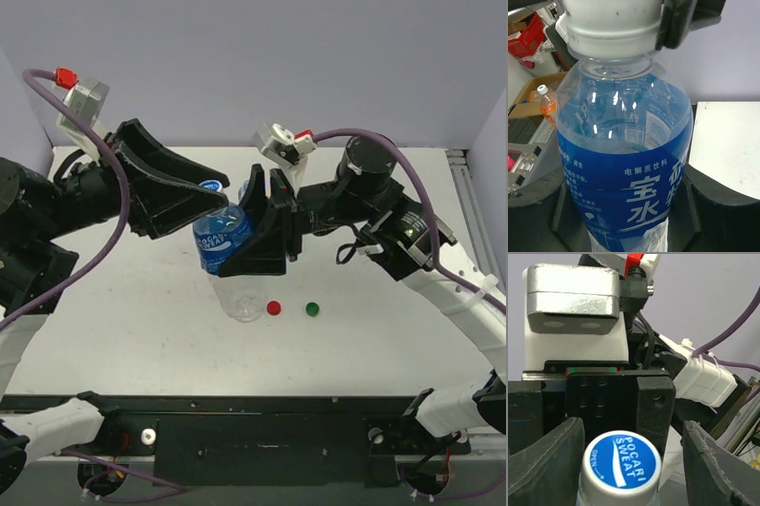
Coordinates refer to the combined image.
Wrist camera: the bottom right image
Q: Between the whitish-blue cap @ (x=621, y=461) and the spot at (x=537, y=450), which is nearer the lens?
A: It looks like the spot at (x=537, y=450) is nearer.
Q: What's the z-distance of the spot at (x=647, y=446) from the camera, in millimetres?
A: It's roughly 134 millimetres from the lens.
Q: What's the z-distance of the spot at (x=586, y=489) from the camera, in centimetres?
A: The spot at (x=586, y=489) sits about 12.4 centimetres away.
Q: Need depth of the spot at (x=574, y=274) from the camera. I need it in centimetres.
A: Maybe 16.1 centimetres.
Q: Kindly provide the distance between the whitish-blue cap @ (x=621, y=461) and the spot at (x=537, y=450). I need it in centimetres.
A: That's roughly 3.4 centimetres.
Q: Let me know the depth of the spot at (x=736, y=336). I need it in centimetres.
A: The spot at (x=736, y=336) sits about 86.2 centimetres away.
